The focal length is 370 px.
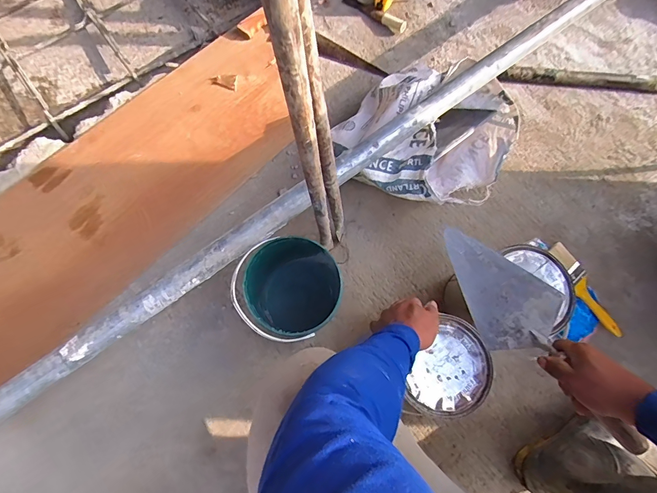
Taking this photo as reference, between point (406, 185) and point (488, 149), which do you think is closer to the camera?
point (406, 185)

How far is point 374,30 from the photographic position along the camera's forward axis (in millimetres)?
984

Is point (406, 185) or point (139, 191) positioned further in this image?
point (139, 191)

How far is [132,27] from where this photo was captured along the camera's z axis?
1173mm

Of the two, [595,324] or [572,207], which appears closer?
[595,324]

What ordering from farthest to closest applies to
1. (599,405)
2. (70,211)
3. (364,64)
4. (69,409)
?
(364,64) → (70,211) → (69,409) → (599,405)

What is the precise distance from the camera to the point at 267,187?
2.917 feet

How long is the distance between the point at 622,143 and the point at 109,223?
4.194ft

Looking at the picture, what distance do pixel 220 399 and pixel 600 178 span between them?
104.3cm

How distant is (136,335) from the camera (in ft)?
2.603

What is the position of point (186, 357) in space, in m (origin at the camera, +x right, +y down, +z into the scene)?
(-0.307, 0.240, 0.791)

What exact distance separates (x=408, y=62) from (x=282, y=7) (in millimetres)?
869

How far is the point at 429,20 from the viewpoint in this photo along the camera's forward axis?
3.240ft

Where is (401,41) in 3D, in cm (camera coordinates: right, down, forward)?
(19.3, -54.3, 97.1)

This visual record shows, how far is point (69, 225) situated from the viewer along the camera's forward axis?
84.2cm

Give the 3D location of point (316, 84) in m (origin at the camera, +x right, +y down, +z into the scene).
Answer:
(-0.011, -0.141, 0.319)

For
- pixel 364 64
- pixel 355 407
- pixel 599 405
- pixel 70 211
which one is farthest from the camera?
pixel 364 64

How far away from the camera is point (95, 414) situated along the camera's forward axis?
2.415 feet

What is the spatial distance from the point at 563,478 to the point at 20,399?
895 millimetres

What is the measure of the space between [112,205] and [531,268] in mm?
898

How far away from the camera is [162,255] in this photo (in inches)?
33.29

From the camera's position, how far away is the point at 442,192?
84.6cm

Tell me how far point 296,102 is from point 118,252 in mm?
722
